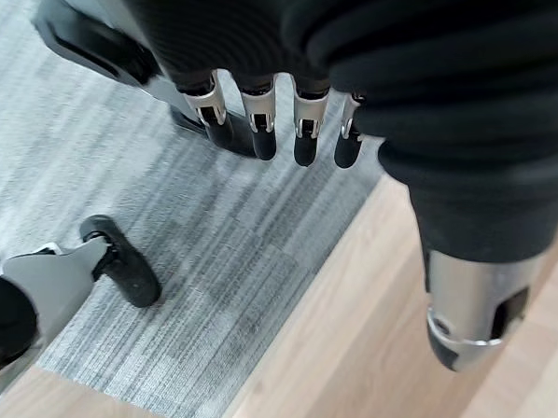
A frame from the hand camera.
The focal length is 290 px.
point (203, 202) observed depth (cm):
52.4
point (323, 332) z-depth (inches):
17.4
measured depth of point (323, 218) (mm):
523
